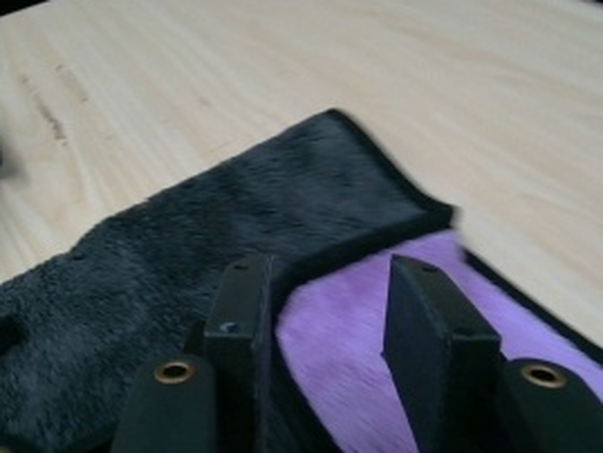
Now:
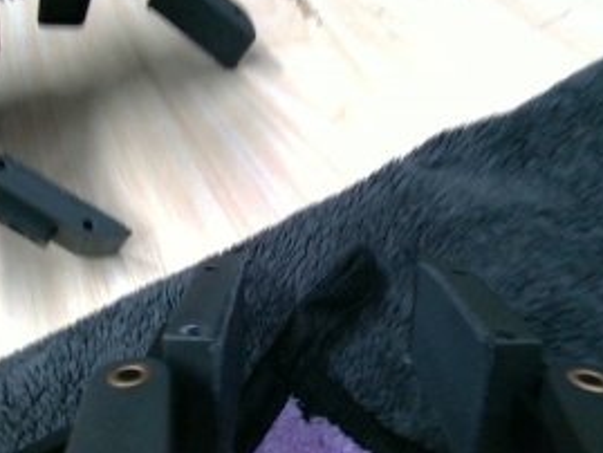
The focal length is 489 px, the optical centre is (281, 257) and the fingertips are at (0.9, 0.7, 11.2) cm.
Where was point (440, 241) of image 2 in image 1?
[64, 309]
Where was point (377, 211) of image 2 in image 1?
[27, 291]
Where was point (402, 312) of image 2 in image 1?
[37, 358]
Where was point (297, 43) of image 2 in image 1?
[45, 160]
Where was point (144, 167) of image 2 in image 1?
out of view
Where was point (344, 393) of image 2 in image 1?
out of view
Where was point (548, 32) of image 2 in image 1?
[206, 159]
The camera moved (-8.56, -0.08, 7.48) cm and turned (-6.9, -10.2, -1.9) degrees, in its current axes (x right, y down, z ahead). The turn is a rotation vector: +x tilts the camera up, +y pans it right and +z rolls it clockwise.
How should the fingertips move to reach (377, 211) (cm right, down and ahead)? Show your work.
In image 1: (27, 291)
Lens distortion: small
With the camera's turn undone = (27, 291) rotated by (6.9, 10.2, 1.9) degrees = (129, 225)
Parallax in x = 129 - 377 = -248 px
Pixels from centre = 129 - 281 = -152 px
Depth = (focal length * move right - pixels from centre * move ahead) / parallax = (489 * (-8.56) - (-152) * 7.48) / (-248) = (-4185.84 - (-1136.96)) / (-248) = -3048.88 / (-248) = 12.3 cm
Right of the camera = (x - centre x) * depth / focal length = (377 - 281) * 12.3 / 489 = 2.4 cm
Down from the camera = (y - centre y) * depth / focal length = (211 - 257) * 12.3 / 489 = -1.2 cm
Offset = (right, down, depth) - fingertips = (2.4, -1.2, 12.3) - (0.9, 0.7, 11.2) = (1.5, -1.9, 1.1) cm
Between the fingers? no
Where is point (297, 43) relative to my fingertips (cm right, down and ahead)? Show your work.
In image 1: (45, 160)
Lens distortion: small
With the camera's turn undone = (45, 160) rotated by (6.9, 10.2, 1.9) degrees = (143, 99)
Parallax in x = 143 - 297 = -154 px
Pixels from centre = 143 - 281 = -138 px
Depth = (focal length * move right - pixels from centre * move ahead) / parallax = (489 * (-8.56) - (-138) * 7.48) / (-154) = (-4185.84 - (-1032.24)) / (-154) = -3153.6 / (-154) = 20.5 cm
Right of the camera = (x - centre x) * depth / focal length = (297 - 281) * 20.5 / 489 = 0.7 cm
Down from the camera = (y - centre y) * depth / focal length = (43 - 257) * 20.5 / 489 = -9.0 cm
Offset = (right, down, depth) - fingertips = (0.7, -9.0, 20.5) - (0.9, 0.7, 11.2) = (-0.2, -9.7, 9.3) cm
Between the fingers? no
